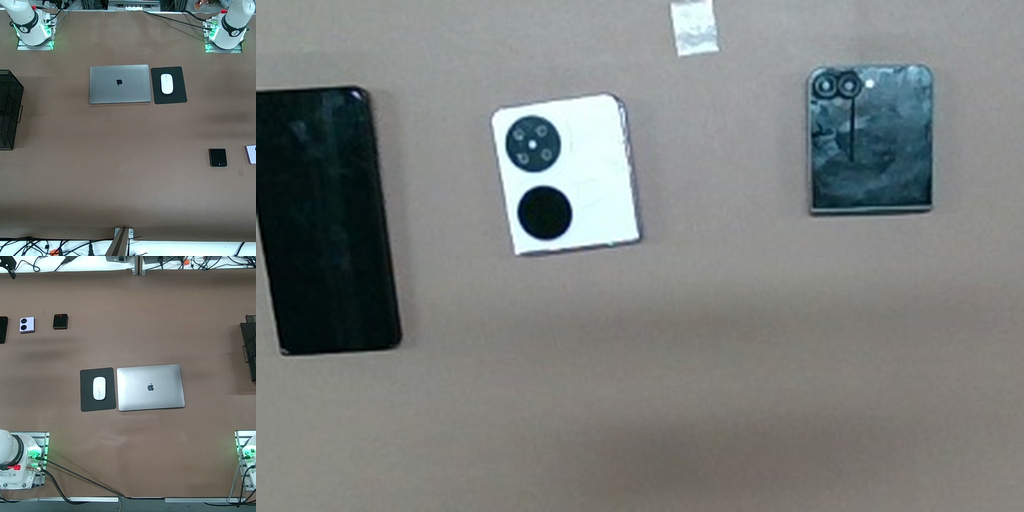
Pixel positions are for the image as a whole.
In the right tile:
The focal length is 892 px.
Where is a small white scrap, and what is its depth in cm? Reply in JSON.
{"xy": [697, 28], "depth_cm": 51.0}
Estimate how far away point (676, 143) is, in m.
0.52
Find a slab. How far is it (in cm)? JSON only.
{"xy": [319, 221], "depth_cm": 51.9}
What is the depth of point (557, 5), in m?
0.51
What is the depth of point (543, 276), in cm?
53.7
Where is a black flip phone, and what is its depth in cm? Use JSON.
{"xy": [869, 139], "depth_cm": 51.5}
